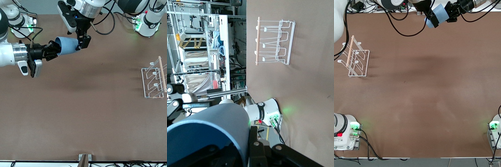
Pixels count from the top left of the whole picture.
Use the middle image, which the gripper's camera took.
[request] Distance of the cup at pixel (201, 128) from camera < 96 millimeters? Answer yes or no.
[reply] No
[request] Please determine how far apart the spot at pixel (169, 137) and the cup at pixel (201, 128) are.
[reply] 45 millimeters
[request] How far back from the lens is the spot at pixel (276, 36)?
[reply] 852 millimeters
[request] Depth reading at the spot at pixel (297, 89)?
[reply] 732 millimeters
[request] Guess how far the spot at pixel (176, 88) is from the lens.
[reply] 246 millimeters
